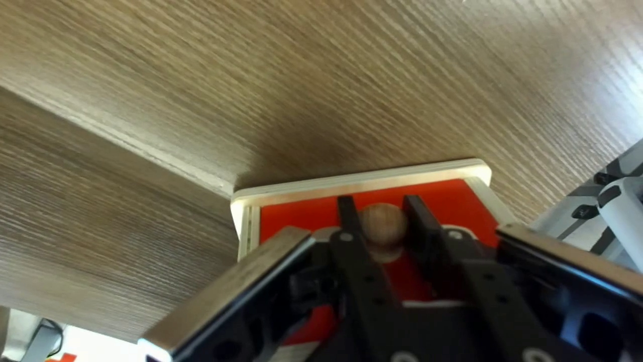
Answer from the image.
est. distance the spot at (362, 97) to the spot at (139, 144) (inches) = 5
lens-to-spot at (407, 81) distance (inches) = 7
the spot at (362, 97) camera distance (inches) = 7
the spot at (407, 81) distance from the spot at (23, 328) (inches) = 54
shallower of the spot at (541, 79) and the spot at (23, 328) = spot at (541, 79)
